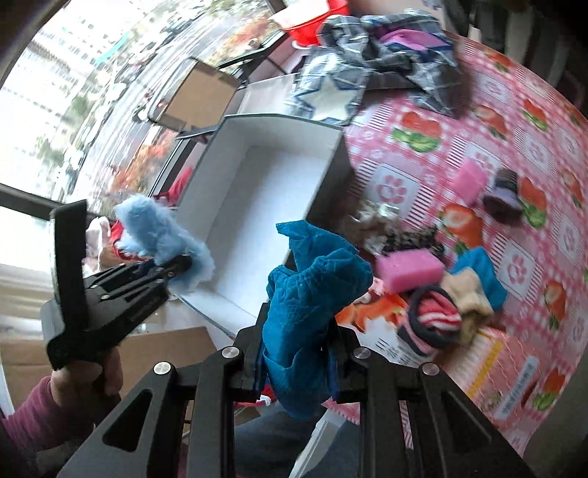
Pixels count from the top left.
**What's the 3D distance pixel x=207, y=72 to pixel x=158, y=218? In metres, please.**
0.970 m

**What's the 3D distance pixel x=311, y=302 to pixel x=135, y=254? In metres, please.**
0.228 m

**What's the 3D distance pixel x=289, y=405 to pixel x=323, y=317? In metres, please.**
0.045 m

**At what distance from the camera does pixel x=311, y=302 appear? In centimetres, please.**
8.4 cm

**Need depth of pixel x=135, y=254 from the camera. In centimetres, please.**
21.1 cm

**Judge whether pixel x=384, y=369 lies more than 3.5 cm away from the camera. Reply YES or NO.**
YES

